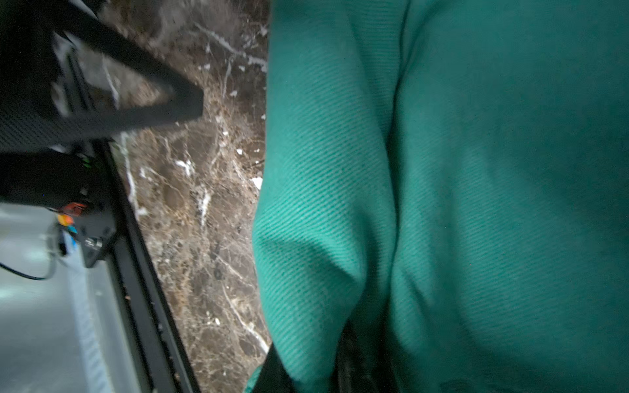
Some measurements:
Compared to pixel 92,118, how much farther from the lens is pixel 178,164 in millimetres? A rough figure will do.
Around 132 millimeters.

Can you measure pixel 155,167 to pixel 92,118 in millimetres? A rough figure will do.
Around 167 millimeters.

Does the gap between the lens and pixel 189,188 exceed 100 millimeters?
Yes.

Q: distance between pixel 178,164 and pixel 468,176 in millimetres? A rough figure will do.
Around 242 millimeters.

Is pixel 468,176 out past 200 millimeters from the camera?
No.

